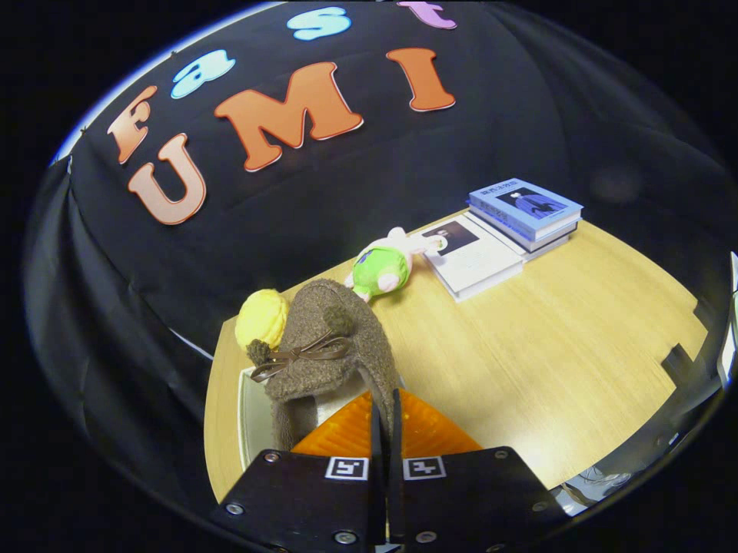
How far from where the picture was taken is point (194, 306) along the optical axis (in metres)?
0.817

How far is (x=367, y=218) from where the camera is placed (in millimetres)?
774

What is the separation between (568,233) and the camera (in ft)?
1.421

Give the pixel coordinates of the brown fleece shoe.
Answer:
(327, 346)

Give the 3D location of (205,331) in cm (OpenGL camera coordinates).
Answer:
(-70.9, -25.9, -89.9)

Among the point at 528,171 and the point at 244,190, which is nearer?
the point at 244,190

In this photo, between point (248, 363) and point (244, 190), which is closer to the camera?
point (248, 363)

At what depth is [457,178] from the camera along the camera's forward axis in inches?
29.31

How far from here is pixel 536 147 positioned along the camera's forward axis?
669mm

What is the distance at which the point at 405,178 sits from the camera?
71.6 cm

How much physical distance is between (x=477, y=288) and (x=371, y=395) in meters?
0.388

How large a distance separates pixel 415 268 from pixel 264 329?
1.253 ft

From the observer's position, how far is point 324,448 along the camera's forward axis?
0.078m

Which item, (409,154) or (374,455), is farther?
(409,154)

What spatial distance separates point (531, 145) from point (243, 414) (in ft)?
3.774

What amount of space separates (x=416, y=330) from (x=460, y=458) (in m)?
0.394

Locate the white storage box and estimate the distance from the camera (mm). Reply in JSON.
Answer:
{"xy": [251, 415], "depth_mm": 251}

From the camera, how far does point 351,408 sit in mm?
116

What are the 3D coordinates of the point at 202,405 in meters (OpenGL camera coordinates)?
(-0.675, -0.566, -0.705)
